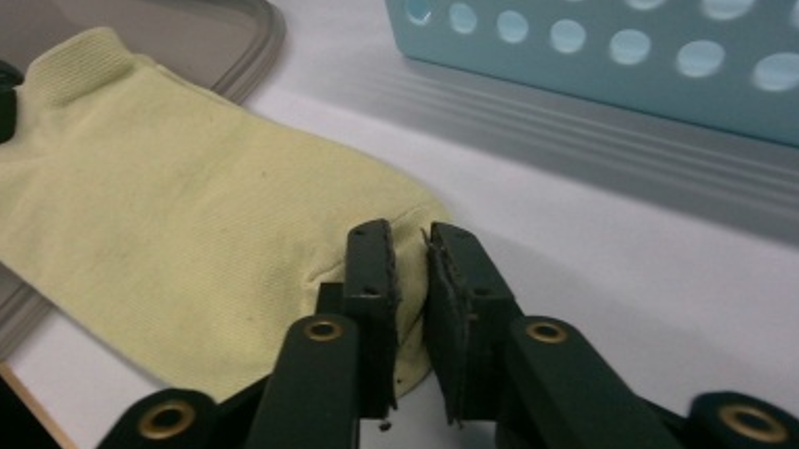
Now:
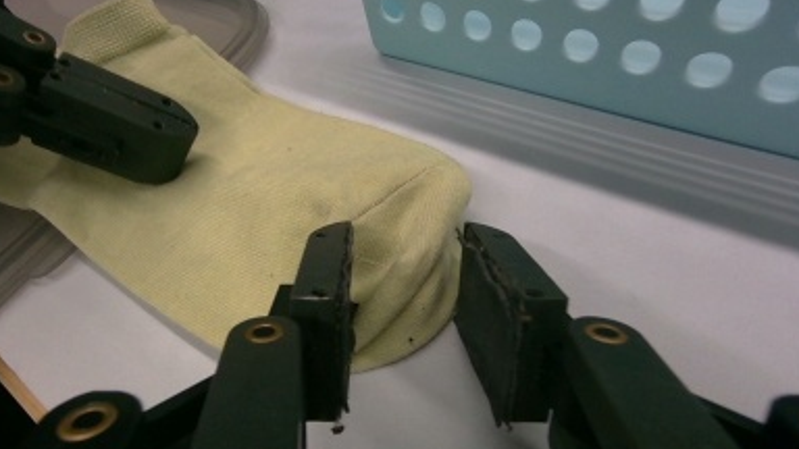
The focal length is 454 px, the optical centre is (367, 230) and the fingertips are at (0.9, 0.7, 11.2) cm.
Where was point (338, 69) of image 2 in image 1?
[359, 74]
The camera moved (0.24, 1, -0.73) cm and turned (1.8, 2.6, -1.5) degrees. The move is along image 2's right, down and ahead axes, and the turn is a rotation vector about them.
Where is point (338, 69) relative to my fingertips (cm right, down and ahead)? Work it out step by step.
Same point in image 1: (359, 74)
Lens distortion: small
Without the rotation = (359, 74) rotated by (-1.8, -2.6, 1.5) degrees = (342, 89)
Parallax in y = 89 - 69 = 20 px
Pixels from centre = 89 - 230 = -141 px
Depth = (focal length * move down - pixels from centre * move ahead) / parallax = (454 * 1 - (-141) * (-0.73)) / 20 = (454 - 102.93) / 20 = 351.07 / 20 = 17.6 cm
Right of the camera = (x - centre x) * depth / focal length = (338 - 367) * 17.6 / 454 = -1.1 cm
Down from the camera = (y - centre y) * depth / focal length = (69 - 230) * 17.6 / 454 = -6.2 cm
Offset = (right, down, depth) - fingertips = (-1.1, -6.2, 17.6) - (0.9, 0.7, 11.2) = (-2.0, -6.9, 6.4) cm
Would the fingertips close on that exact spot? no
